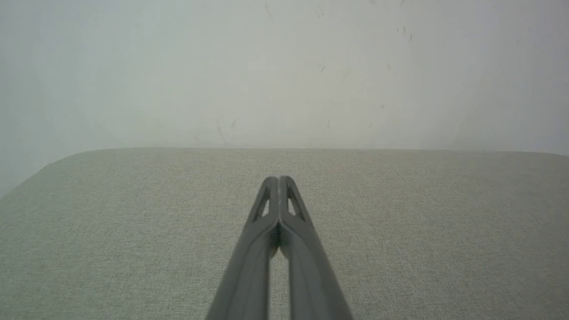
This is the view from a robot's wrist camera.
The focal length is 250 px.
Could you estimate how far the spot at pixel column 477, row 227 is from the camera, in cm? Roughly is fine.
The spot at pixel column 477, row 227 sits about 27 cm away.
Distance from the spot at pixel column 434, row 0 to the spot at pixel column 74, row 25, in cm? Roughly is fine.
Around 74 cm, point to point.
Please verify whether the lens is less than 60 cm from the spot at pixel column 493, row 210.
yes
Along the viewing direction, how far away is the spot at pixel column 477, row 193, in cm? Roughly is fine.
Roughly 33 cm from the viewpoint.
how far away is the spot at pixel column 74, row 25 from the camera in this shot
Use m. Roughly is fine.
Approximately 0.50 m.
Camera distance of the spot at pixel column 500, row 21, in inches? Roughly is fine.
20 in or so.
